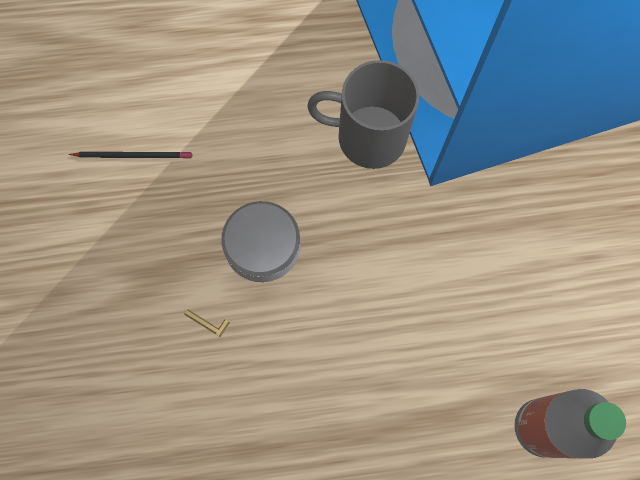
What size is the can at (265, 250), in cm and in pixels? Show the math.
True size ~ 8.8 cm
Edges: (243, 205), (279, 277)
Size in pixels = sqrt((279 - 243)**2 + (277 - 205)**2) = 80 px
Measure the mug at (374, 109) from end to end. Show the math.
True size ~ 11.0 cm
Edges: (339, 140), (412, 78)
Size in pixels = sqrt((412 - 339)**2 + (140 - 78)**2) = 96 px
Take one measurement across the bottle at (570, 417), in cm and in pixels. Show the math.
True size ~ 5.7 cm
Edges: (570, 391), (570, 457)
Size in pixels = 457 - 391 = 66 px
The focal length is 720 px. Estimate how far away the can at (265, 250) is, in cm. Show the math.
Distance from the camera = focal length * true size / size in pixels = 720 * 8.8 / 80 = 79.2 cm
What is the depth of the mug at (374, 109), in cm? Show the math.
Distance from the camera = focal length * true size / size in pixels = 720 * 11.0 / 96 = 82.5 cm
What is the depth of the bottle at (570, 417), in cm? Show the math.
Distance from the camera = focal length * true size / size in pixels = 720 * 5.7 / 66 = 62.2 cm
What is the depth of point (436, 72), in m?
0.854
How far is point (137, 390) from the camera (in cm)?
76.2
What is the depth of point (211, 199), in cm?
82.3
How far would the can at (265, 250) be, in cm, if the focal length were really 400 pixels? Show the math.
Distance from the camera = focal length * true size / size in pixels = 400 * 8.8 / 80 = 44.0 cm
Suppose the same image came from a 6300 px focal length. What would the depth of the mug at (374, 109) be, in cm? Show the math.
Distance from the camera = focal length * true size / size in pixels = 6300 * 11.0 / 96 = 721.9 cm
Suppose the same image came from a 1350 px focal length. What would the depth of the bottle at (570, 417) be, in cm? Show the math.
Distance from the camera = focal length * true size / size in pixels = 1350 * 5.7 / 66 = 116.6 cm
